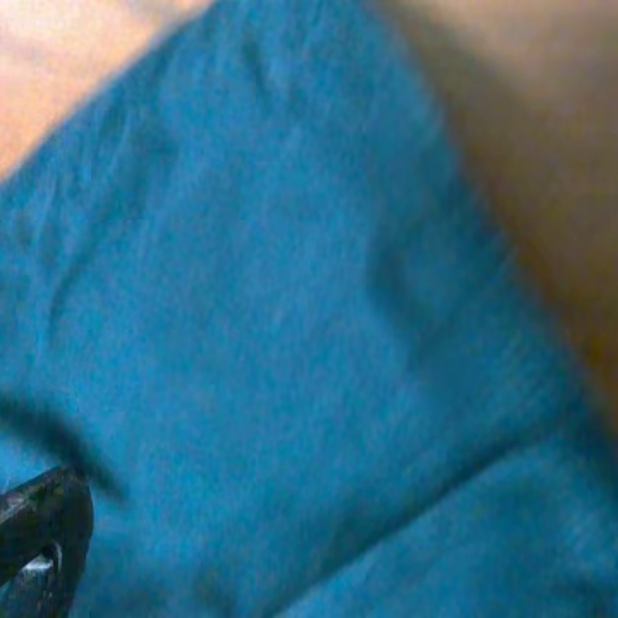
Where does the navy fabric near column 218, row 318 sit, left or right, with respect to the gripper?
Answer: left
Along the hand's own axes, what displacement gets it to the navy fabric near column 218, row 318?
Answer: 5.4 centimeters left; 2.0 centimeters down; 11.7 centimeters forward
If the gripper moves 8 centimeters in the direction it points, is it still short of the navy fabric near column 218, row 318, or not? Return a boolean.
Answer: true
